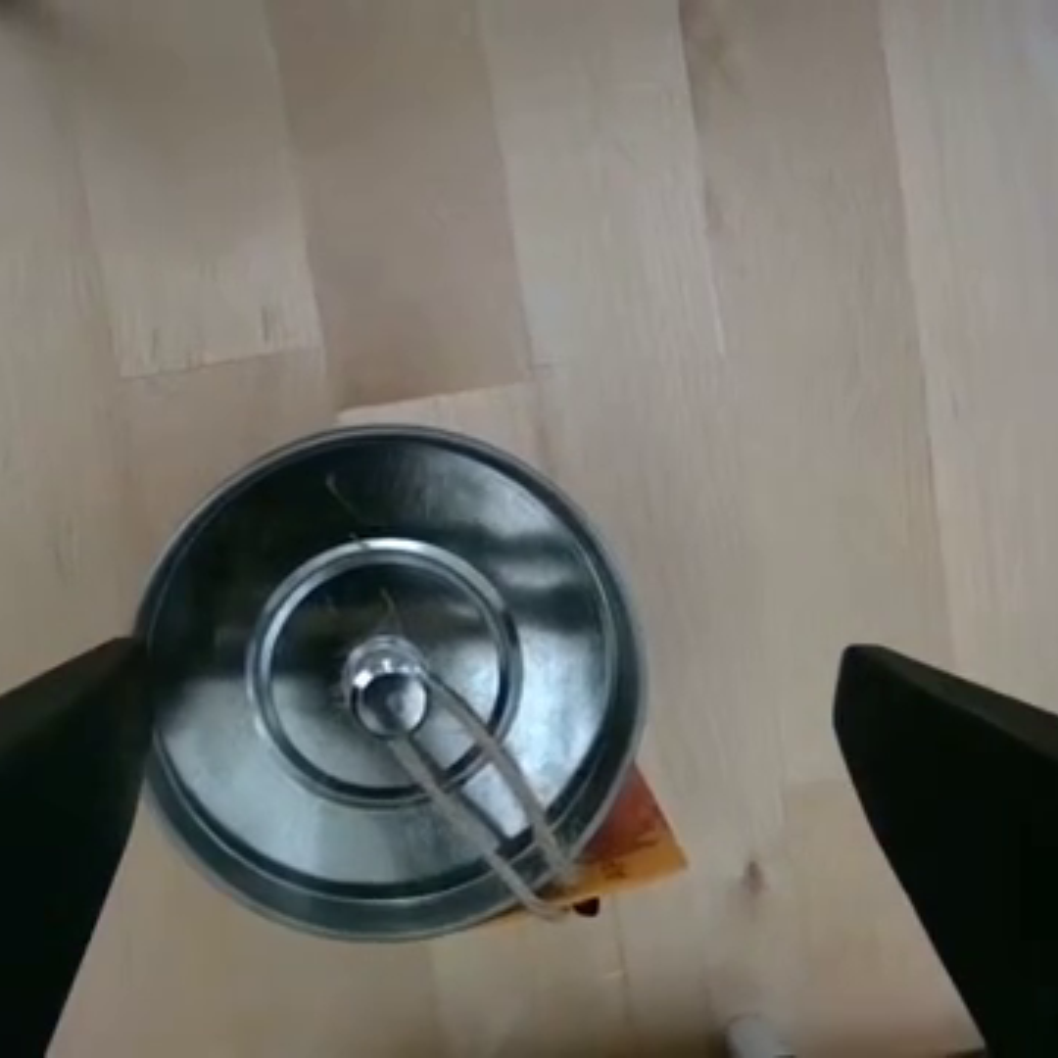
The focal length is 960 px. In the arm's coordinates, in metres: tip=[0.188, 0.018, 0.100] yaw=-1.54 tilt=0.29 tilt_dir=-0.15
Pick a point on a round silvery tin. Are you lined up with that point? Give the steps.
Round silvery tin: pixel (386, 683)
Going straight down, the gripper lands at: (481, 644)
Offset right in the picture: about -0.014 m
Offset up in the picture: about -0.005 m
Picture right, in the arm's axes = (cos(yaw), sin(yaw)) = (cos(-1.54), sin(-1.54)) = (0.031, -1.000)
Picture up, in the arm's axes = (-sin(yaw), cos(yaw)) = (1.000, 0.031)
Move = offset right * picture right + offset up * picture up = -0.014 * (0.031, -1.000) + (-0.005) * (1.000, 0.031) = (-0.005, 0.014) m
Goal = tip + move = (0.188, 0.018) + (-0.005, 0.014) = (0.183, 0.032) m
Distance to move = sqrt((-0.005)^2 + 0.014^2) = 0.015 m
Lined up (within 0.02 m)? 0.015 < 0.02, so yes
